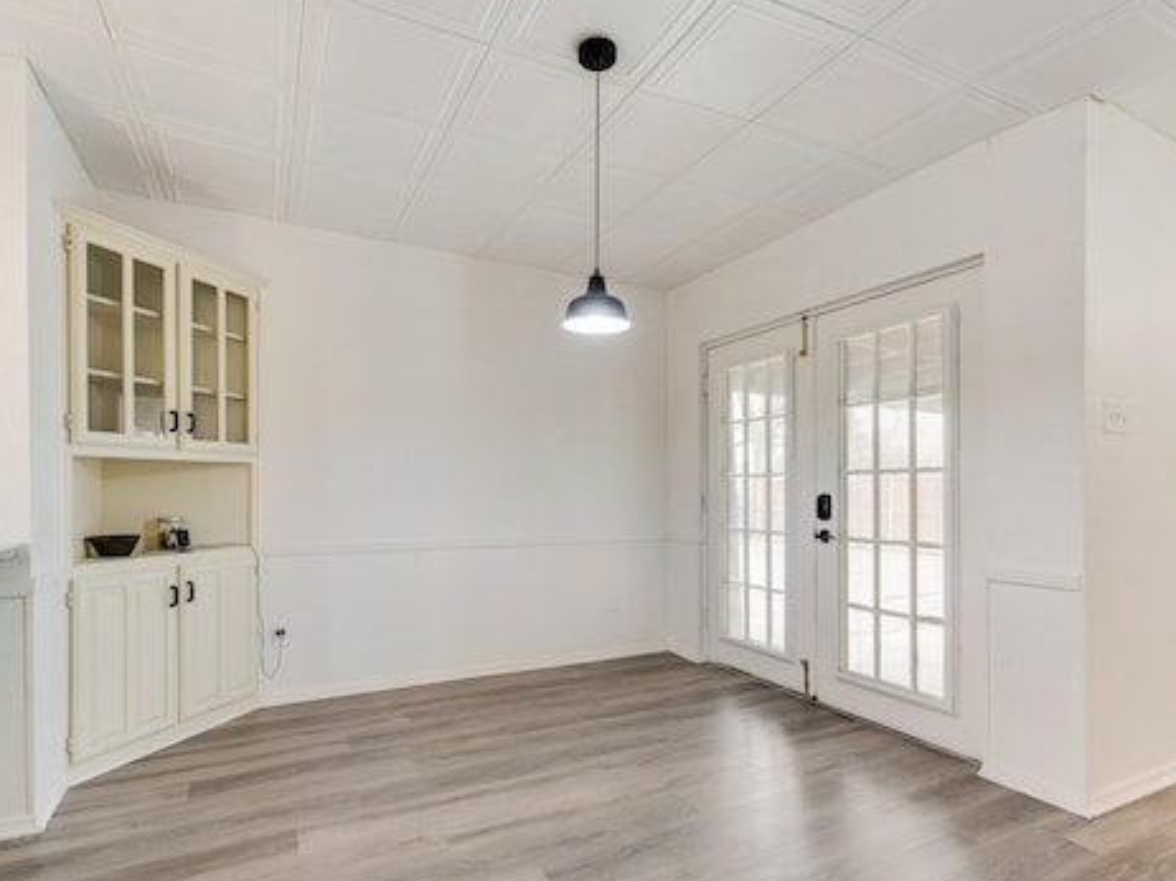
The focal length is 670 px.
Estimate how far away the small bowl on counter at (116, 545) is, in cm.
321.1
